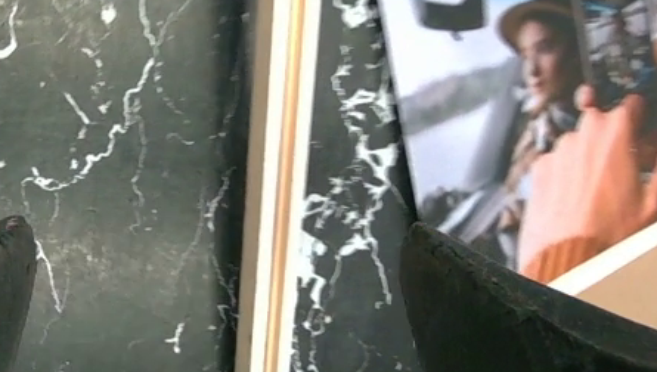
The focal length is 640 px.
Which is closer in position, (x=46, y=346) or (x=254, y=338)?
(x=46, y=346)

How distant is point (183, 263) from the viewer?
12.45 inches

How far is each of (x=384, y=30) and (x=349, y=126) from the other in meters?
0.056

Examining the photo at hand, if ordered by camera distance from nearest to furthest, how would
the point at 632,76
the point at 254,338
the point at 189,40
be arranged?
the point at 189,40 → the point at 254,338 → the point at 632,76

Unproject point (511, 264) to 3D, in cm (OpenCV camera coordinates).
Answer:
(11.6, 5.1, 43.9)

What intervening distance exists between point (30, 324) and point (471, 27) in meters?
0.290

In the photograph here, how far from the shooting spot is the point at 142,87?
0.289 m

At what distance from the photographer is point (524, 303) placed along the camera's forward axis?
0.101 meters

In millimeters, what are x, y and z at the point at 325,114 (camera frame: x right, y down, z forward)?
(-3, -39, 347)

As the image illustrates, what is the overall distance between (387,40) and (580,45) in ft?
0.509

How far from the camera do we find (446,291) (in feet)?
0.413

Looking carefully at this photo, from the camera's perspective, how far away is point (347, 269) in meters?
0.374

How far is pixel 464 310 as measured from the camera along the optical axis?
11.7 cm

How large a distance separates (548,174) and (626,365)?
385mm

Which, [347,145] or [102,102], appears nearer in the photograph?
[102,102]

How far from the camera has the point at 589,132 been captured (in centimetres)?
45.8

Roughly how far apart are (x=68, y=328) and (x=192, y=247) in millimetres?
71

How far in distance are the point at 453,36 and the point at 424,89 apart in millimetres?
37

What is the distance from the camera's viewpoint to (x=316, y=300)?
0.366 m

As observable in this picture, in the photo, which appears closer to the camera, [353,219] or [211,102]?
[211,102]

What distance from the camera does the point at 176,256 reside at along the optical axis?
0.313 meters

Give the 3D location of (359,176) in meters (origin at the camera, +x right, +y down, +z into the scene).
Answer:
(0.016, -0.006, 0.366)

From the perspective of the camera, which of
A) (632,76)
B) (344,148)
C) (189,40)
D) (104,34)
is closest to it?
(104,34)
